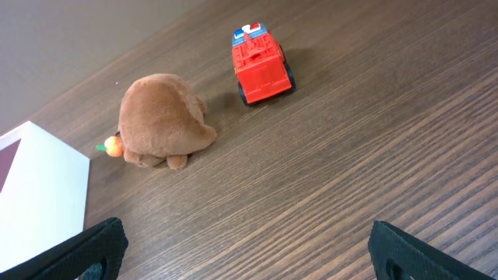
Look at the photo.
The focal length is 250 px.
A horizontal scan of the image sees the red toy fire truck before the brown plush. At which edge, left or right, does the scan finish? left
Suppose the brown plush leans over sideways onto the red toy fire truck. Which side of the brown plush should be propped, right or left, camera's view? right
